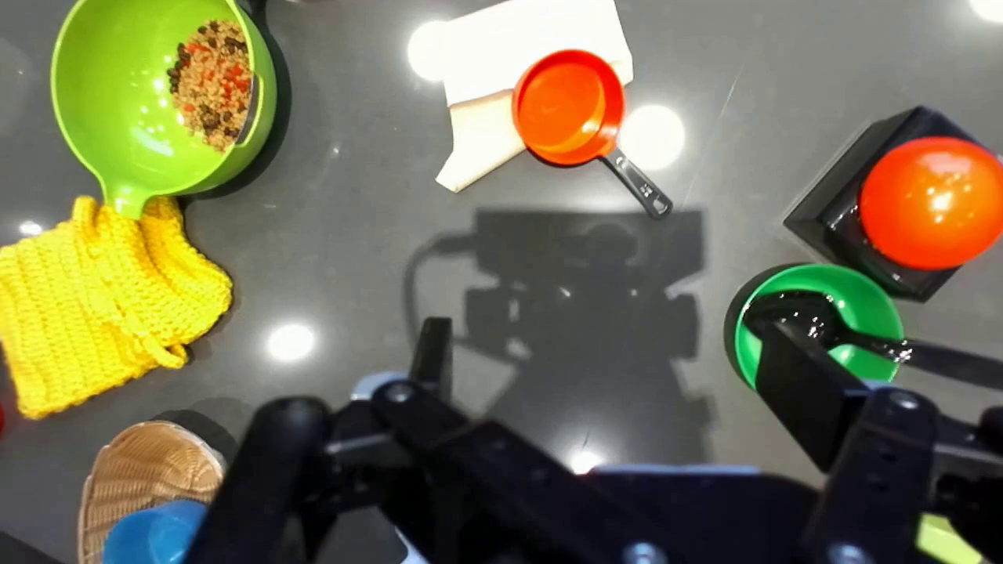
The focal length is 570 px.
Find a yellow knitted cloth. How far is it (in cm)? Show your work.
Pixel: (117, 298)
Edge pixels: (73, 206), (136, 376)
Apparent span = √((136 - 73)² + (376 - 206)²) = 181 px
Actual span ≈ 17.3 cm
Depth = focal length × actual span / apparent span = 570 × 17.3 / 181 = 54.5 cm
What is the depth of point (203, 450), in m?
0.52
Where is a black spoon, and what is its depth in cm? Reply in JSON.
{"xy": [806, 314], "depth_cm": 47.4}
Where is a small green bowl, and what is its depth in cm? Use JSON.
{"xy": [874, 302], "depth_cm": 46.1}
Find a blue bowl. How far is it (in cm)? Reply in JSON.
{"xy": [157, 533], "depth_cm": 56.0}
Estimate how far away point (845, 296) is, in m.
0.48
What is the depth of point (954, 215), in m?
0.38
